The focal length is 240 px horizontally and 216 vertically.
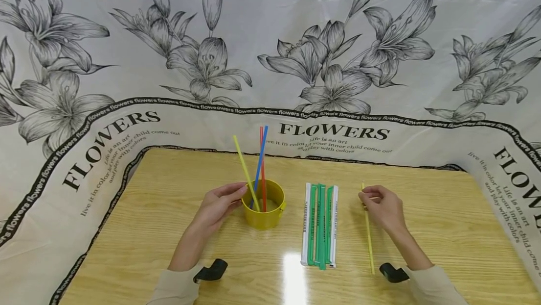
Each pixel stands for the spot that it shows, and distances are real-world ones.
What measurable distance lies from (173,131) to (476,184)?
2.969 feet

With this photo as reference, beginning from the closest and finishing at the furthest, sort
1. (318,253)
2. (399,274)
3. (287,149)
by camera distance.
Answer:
(399,274) < (318,253) < (287,149)

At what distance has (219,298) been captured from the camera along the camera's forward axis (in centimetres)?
47.7

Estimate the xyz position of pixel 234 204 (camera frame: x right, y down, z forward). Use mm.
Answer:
(-83, 132, 543)

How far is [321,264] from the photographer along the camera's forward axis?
523 mm

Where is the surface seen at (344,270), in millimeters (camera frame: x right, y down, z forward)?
(164, 291, 516)

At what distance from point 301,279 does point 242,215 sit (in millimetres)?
206

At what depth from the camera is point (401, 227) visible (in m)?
0.456

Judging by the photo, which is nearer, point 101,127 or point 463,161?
point 101,127

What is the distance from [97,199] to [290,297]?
0.500m

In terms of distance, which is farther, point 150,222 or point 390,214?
point 150,222

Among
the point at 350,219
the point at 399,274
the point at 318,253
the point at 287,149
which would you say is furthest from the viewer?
the point at 287,149

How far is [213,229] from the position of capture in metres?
0.463

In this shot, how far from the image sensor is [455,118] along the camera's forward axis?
21.62 inches

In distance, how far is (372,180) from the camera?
2.211 feet

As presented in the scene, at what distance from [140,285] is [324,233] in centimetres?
41.2

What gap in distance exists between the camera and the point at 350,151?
0.686m

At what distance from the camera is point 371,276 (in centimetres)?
50.8

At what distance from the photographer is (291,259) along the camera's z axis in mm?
530

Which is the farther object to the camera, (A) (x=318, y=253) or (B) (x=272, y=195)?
(B) (x=272, y=195)

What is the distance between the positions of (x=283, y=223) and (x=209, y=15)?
0.507m

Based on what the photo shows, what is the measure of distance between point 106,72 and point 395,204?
68.1cm

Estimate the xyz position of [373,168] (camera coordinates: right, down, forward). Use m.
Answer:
(0.312, 0.055, 0.705)
